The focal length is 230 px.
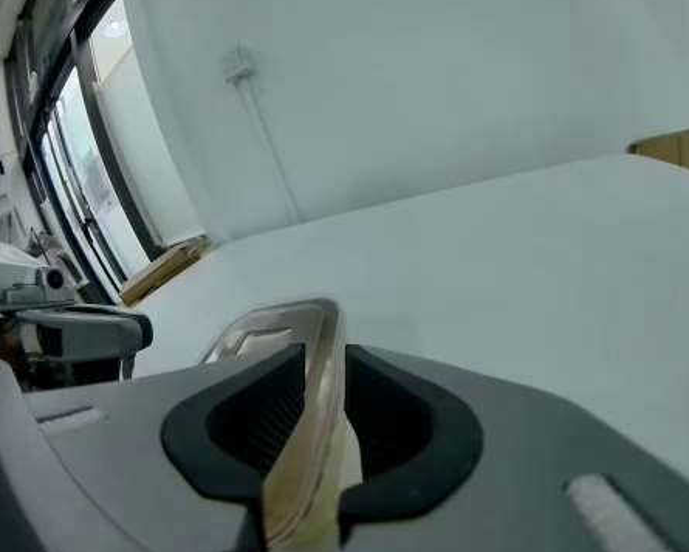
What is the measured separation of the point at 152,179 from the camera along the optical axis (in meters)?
1.056

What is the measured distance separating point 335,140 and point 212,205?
479mm

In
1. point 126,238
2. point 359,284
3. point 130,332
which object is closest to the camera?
point 130,332

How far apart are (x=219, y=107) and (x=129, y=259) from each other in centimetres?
169.6

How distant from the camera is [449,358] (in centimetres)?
19.5

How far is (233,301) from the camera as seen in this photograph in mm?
400

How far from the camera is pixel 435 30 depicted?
34.8 centimetres

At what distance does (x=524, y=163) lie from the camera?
490 millimetres

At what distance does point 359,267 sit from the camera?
0.356 m

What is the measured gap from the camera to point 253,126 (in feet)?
1.785

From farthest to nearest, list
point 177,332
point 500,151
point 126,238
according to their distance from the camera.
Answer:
point 126,238 → point 500,151 → point 177,332

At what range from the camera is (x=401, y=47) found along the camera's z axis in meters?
0.385

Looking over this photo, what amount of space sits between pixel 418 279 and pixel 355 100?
477mm

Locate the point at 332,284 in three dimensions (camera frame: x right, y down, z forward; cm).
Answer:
(-1.8, 1.3, 34.7)

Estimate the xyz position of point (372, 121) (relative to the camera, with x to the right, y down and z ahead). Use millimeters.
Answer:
(76, -379, 500)

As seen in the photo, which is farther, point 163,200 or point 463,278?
point 163,200

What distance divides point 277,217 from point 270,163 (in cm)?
17.1

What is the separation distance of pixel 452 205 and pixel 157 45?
1.026m

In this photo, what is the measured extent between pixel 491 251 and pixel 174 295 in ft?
2.117

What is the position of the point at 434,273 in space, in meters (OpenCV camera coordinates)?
(0.112, -0.001, 0.286)

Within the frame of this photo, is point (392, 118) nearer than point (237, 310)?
No

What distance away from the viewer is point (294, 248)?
0.497 meters

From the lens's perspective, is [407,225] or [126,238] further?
[126,238]
